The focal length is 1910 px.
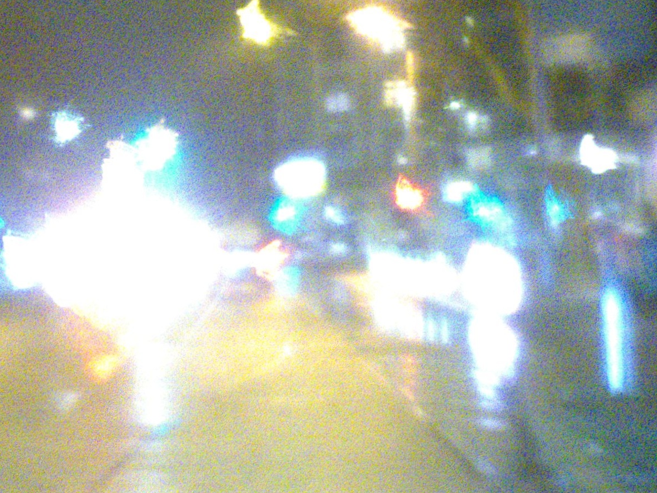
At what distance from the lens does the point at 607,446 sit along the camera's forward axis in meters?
12.4

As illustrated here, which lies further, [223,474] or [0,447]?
[0,447]

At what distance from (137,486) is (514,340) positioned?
22471mm

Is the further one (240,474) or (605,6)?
(605,6)

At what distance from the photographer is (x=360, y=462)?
488 inches

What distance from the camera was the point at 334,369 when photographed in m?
21.1

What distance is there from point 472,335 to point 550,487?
23.9 metres

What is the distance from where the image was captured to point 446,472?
12.1 meters

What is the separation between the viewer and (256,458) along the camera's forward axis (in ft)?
41.7

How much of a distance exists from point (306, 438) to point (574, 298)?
19.8 meters

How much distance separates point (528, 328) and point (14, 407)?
17.6m

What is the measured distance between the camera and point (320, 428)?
14663 mm

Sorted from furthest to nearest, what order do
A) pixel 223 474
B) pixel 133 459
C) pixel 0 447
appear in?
pixel 0 447
pixel 133 459
pixel 223 474

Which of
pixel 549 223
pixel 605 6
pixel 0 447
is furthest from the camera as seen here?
pixel 549 223

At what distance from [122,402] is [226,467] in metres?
5.16

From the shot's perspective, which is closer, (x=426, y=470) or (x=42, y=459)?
(x=426, y=470)

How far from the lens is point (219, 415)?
15907mm

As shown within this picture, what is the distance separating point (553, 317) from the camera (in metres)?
37.3

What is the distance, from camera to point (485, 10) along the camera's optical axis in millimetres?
43458

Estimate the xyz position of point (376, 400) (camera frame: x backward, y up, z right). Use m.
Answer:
(-17.70, -1.41, 0.44)

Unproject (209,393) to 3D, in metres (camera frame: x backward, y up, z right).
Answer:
(-17.53, -1.34, -1.09)

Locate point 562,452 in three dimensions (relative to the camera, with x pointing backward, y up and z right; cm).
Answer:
(-1290, -137, 157)

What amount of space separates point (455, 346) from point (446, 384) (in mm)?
759
